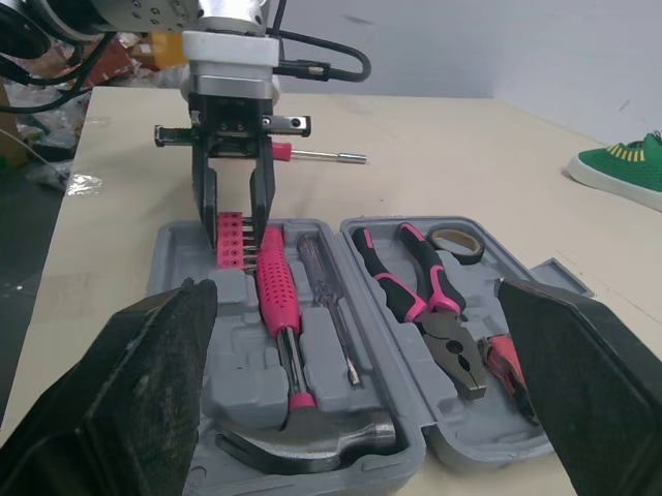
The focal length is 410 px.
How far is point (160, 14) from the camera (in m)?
0.279
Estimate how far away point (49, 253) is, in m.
0.279
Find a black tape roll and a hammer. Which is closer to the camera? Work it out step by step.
Black tape roll: pixel (447, 240), depth ≈ 33.6 cm
Hammer: pixel (316, 441), depth ≈ 16.9 cm
Comparison: 16.9 < 33.6
Closer to the camera: hammer
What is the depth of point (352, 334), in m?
0.226
